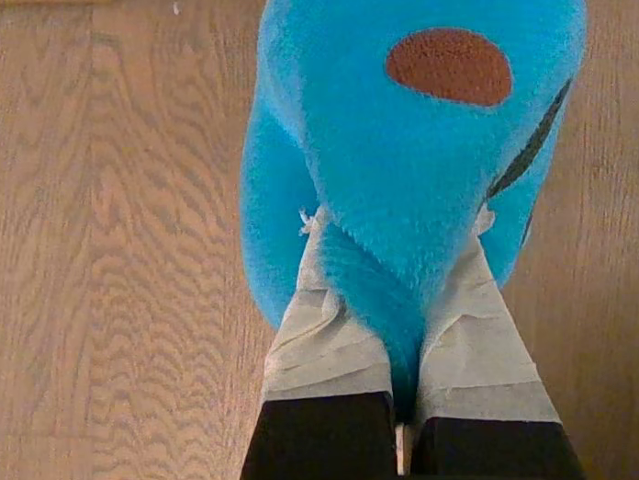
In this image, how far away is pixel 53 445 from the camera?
60.7cm

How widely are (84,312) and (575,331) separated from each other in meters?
0.47

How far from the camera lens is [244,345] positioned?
1.905ft

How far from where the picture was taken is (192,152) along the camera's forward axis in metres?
0.56

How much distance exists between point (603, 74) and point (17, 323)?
0.61 m

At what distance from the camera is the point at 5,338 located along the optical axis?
595 millimetres

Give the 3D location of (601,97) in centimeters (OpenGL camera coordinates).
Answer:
(25.9, 13.1, -53.7)

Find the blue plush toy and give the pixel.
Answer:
(416, 94)

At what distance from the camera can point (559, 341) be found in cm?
56.4

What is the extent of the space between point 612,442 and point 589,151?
11.06 inches

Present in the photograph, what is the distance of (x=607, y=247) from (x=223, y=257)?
361mm

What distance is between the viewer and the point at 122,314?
1.913ft

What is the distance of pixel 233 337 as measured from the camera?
0.58m

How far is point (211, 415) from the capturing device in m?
0.59

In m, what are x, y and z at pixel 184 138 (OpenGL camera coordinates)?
(-0.126, 0.095, -0.559)
